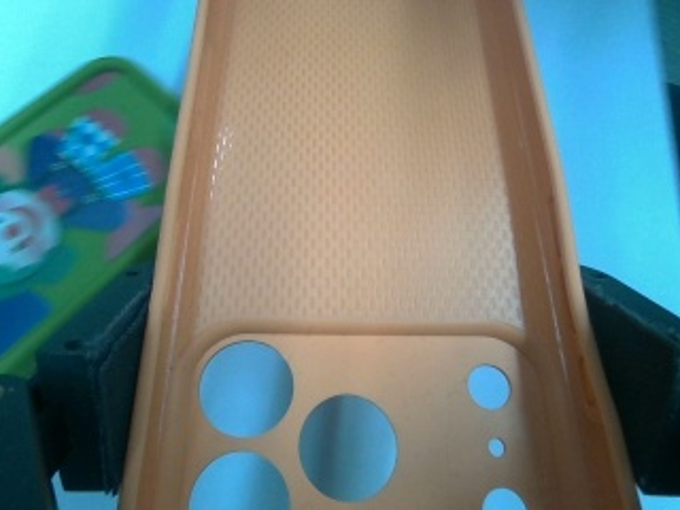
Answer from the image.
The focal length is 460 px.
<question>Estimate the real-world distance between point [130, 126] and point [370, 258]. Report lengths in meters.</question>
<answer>0.119 meters</answer>
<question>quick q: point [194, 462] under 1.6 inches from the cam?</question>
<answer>No</answer>
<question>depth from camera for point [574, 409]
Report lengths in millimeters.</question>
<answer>75 millimeters</answer>
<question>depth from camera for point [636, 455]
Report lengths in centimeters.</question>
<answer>6.6 centimeters</answer>
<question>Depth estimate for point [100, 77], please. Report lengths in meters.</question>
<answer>0.168 meters</answer>
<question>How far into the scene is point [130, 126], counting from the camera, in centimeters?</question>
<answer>16.2 centimeters</answer>
